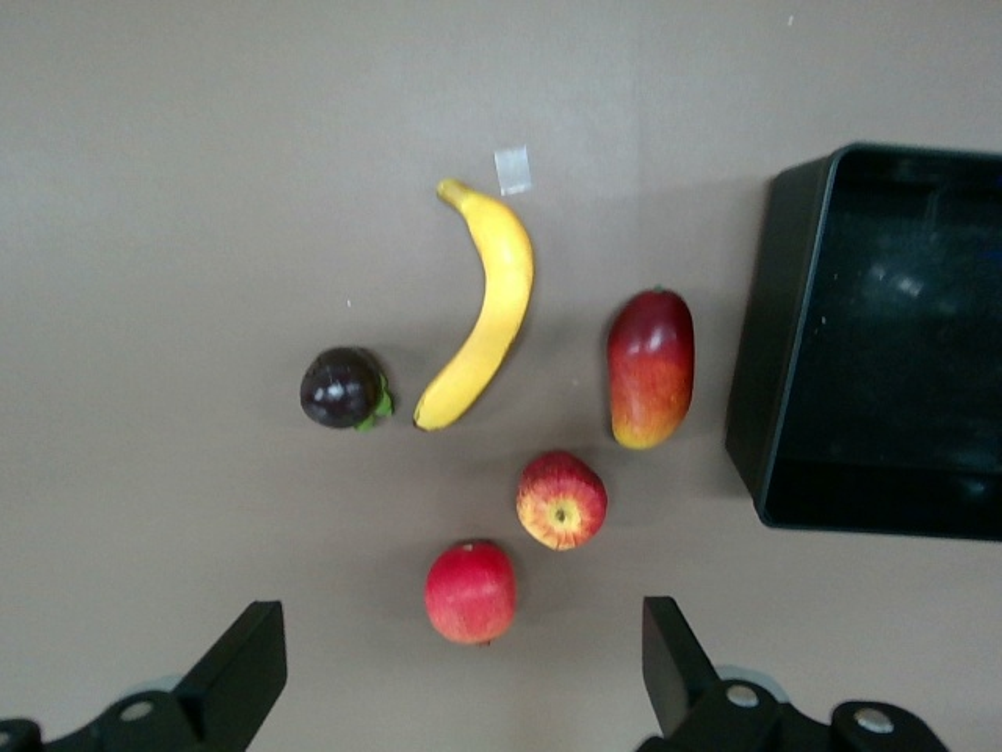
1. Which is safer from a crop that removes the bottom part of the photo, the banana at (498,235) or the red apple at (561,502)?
The banana.
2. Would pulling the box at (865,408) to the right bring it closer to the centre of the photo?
No.
